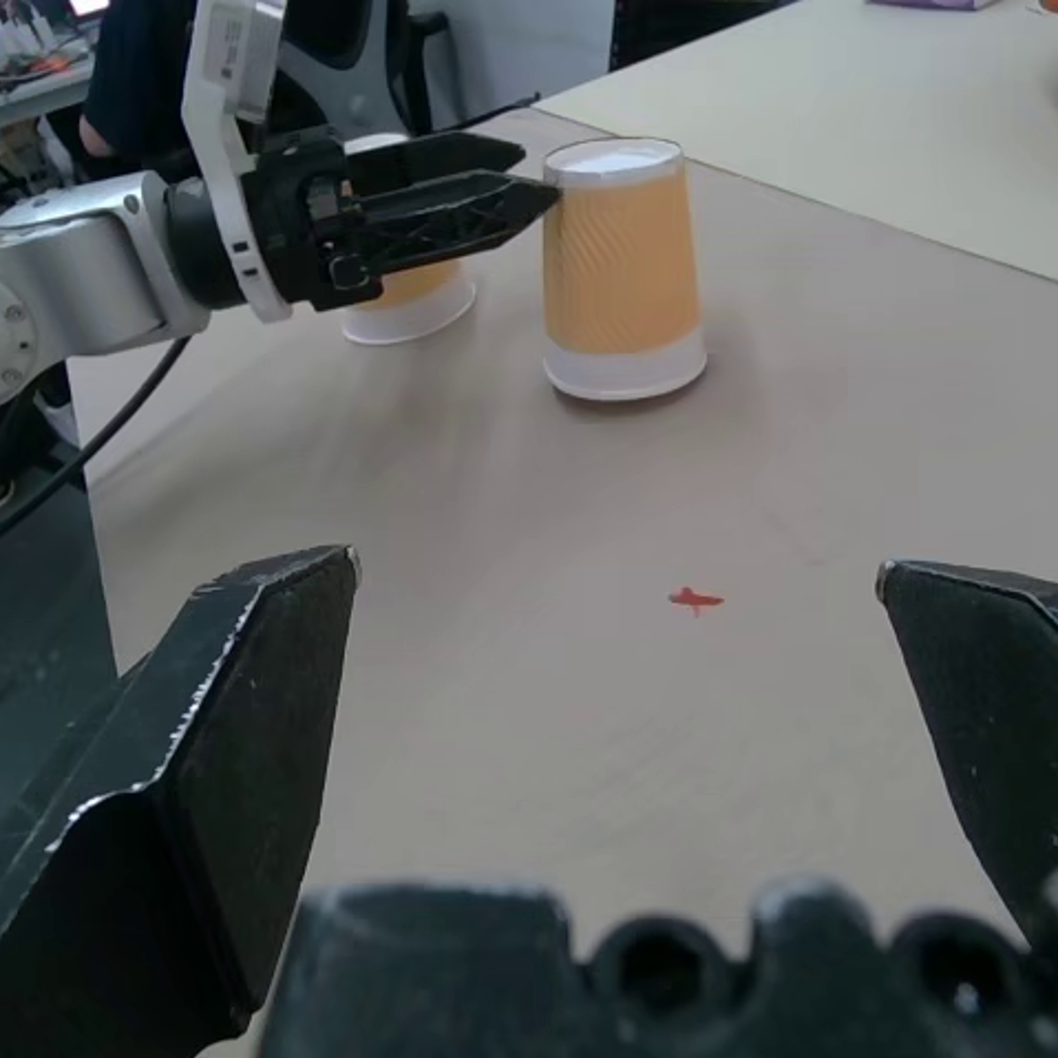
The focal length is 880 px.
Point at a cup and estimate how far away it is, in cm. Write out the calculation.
Position in the image: (621, 274)
Edge pixels: (620, 139), (627, 397)
Span in the image = √((627 − 620)² + (397 − 139)²) = 258 px
Physical span ≈ 9.6 cm
Depth = focal length × physical span / span in the image = 880 × 9.6 / 258 = 32.7 cm
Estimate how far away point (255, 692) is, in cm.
7.0
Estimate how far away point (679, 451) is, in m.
0.326
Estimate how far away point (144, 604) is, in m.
0.323
